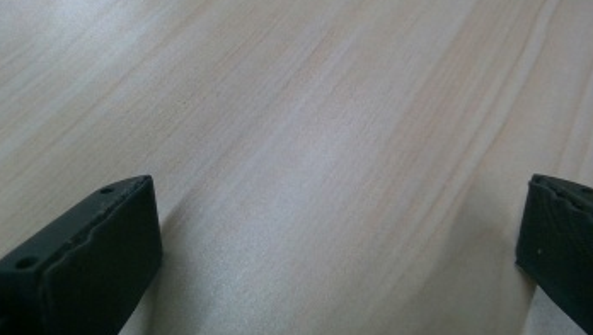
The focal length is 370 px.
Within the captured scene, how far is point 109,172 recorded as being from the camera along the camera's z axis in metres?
0.110

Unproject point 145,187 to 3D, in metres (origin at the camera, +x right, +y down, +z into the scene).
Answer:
(-0.034, 0.005, 0.083)

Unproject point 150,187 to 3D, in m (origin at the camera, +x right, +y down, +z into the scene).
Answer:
(-0.034, 0.005, 0.086)

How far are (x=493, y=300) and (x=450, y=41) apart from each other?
88 mm

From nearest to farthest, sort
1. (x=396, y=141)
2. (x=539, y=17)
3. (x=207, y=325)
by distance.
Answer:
(x=207, y=325)
(x=396, y=141)
(x=539, y=17)

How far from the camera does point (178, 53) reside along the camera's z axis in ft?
0.425

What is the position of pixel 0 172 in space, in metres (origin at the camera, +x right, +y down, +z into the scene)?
(-0.088, 0.002, 0.110)

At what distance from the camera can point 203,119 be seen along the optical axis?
0.386ft

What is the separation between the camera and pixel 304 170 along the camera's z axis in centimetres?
11.0

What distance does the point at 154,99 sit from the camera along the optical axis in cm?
12.1

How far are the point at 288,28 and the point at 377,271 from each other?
0.296 ft

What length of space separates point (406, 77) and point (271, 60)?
1.83 inches

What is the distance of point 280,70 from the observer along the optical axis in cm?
12.6

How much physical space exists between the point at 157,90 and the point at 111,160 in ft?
0.090

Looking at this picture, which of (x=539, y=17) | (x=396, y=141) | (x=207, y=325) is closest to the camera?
(x=207, y=325)

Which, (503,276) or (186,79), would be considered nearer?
(503,276)

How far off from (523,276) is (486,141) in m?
0.041

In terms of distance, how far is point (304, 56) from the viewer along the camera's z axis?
0.129 meters

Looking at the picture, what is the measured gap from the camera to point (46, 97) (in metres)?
0.122

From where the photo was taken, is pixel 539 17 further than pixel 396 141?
Yes

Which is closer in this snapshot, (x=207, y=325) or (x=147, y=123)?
(x=207, y=325)

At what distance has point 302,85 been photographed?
12.3cm

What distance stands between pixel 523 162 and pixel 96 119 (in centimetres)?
13.3
